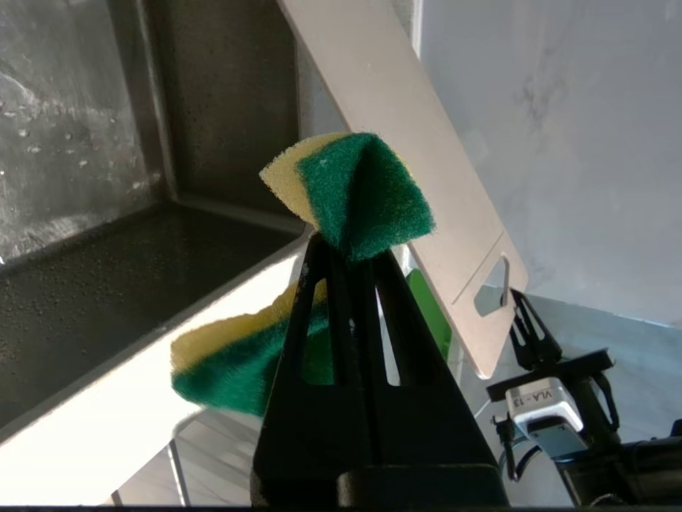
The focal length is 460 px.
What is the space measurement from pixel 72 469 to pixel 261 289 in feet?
0.707

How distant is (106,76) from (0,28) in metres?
0.105

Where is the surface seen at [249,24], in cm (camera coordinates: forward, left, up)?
(46.8, 9.4, 23.5)

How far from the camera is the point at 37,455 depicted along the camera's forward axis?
279 millimetres

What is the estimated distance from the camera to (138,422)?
347mm

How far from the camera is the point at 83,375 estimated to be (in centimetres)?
31.2

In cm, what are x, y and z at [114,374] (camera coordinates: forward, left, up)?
(32.0, 16.2, -8.5)

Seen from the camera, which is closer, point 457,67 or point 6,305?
point 6,305

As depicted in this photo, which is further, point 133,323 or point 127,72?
point 127,72

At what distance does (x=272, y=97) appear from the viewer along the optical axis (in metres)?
0.485

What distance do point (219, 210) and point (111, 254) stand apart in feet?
0.464

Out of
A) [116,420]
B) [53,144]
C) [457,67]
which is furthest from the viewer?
[457,67]

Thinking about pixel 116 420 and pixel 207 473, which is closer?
pixel 116 420

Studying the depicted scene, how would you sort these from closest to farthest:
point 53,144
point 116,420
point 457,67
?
point 116,420 → point 53,144 → point 457,67

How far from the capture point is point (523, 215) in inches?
28.47

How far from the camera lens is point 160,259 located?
463 millimetres

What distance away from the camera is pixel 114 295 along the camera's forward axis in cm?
40.4

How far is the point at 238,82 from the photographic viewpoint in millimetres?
499

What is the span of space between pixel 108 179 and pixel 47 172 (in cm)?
6.8

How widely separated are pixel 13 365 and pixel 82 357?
0.048m

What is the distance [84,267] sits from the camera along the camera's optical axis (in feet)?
1.456

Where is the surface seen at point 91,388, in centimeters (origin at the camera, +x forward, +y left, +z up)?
(30.5, 17.1, -9.1)

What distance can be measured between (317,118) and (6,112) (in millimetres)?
297
